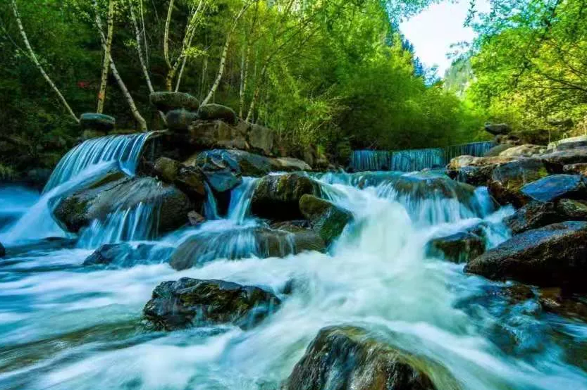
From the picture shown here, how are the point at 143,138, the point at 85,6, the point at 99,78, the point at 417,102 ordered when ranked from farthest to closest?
1. the point at 417,102
2. the point at 99,78
3. the point at 85,6
4. the point at 143,138

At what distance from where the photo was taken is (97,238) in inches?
251

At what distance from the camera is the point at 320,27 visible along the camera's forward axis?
12345mm

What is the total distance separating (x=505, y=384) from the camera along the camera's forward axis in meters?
2.36

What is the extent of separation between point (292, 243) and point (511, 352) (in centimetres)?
319

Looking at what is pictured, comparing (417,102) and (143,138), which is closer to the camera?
(143,138)

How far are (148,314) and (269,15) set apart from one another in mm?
13929

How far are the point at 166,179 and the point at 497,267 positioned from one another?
20.1 feet

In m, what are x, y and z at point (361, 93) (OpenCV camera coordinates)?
(3.42, -5.13, 17.80)

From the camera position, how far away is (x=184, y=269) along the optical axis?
498 centimetres

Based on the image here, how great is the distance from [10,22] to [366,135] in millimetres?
16110

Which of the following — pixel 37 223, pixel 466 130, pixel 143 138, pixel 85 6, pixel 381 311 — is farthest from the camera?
pixel 466 130

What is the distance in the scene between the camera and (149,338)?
285 centimetres

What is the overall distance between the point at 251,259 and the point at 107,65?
33.6 ft

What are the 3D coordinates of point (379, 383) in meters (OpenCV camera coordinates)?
(0.44, 0.97, 1.74)

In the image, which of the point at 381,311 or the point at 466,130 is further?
the point at 466,130

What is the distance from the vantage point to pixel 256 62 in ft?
45.3

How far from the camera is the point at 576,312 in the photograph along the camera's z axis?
11.6 feet

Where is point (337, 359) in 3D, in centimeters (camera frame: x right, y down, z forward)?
(25, 97, 199)

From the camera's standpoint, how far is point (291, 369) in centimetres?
240

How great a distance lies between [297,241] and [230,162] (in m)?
4.09

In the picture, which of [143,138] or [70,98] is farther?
[70,98]

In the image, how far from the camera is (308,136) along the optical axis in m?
13.7
